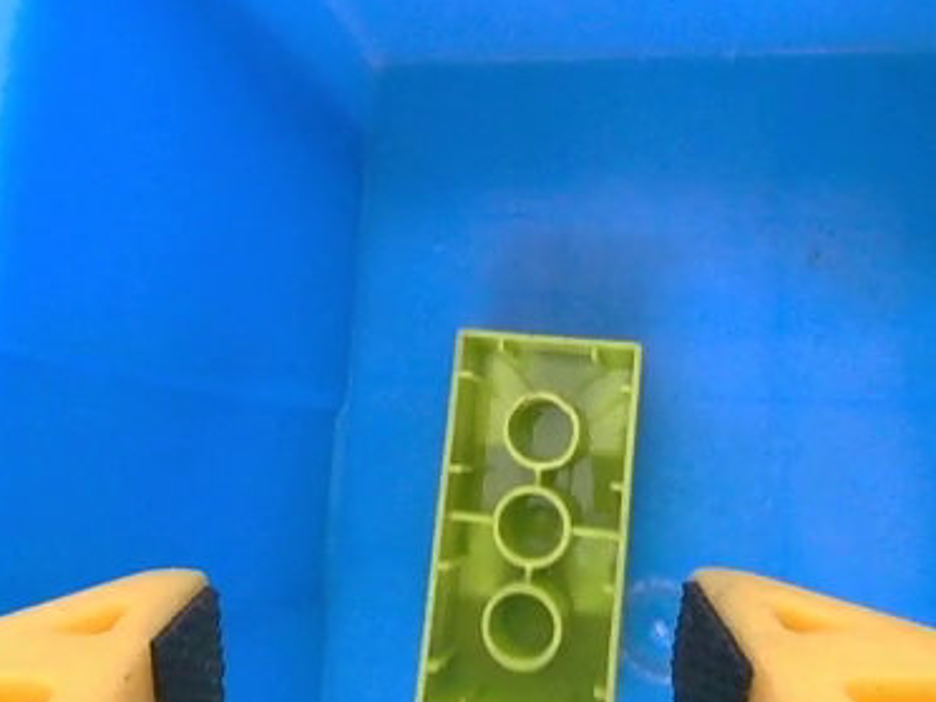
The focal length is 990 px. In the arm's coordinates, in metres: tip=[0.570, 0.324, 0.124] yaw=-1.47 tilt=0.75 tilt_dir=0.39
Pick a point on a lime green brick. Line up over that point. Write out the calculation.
Lime green brick: pixel (529, 544)
Spot straight below the gripper: (554, 571)
Offset right in the image ≈ -0.004 m
Offset up in the image ≈ 0.003 m
Image right, in the arm's axes = (cos(yaw), sin(yaw)) = (cos(-1.47), sin(-1.47)) = (0.101, -0.995)
Image up, in the arm's axes = (-sin(yaw), cos(yaw)) = (0.995, 0.101)
Move = offset right · image right + offset up · image up = -0.004 · (0.101, -0.995) + 0.003 · (0.995, 0.101) = (0.003, 0.004) m
Goal = tip + move = (0.570, 0.324) + (0.003, 0.004) = (0.573, 0.328) m
Length of the move = √(0.003² + 0.004²) = 0.005 m
Already lined up (within 0.02 m)? 0.005 < 0.02, so yes
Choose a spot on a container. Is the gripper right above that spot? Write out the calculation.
Container: pixel (144, 41)
Spot straight below the gripper: (554, 571)
Offset right in the image ≈ -0.041 m
Offset up in the image ≈ 0.066 m
Image right, in the arm's axes = (cos(yaw), sin(yaw)) = (cos(-1.47), sin(-1.47)) = (0.101, -0.995)
Image up, in the arm's axes = (-sin(yaw), cos(yaw)) = (0.995, 0.101)
Move = offset right · image right + offset up · image up = -0.041 · (0.101, -0.995) + 0.066 · (0.995, 0.101) = (0.062, 0.047) m
Goal = tip + move = (0.570, 0.324) + (0.062, 0.047) = (0.632, 0.371) m
Length of the move = √(0.062² + 0.047²) = 0.078 m
Lined up (within 0.02 m)? 0.078 ≥ 0.02, so no
